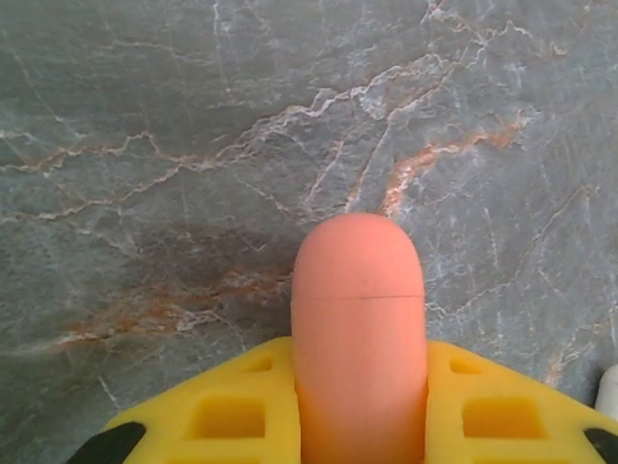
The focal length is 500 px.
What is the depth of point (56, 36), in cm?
9.4
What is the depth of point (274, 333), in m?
0.12
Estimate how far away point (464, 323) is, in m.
0.17
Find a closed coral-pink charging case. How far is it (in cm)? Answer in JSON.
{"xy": [358, 311], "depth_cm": 6.8}
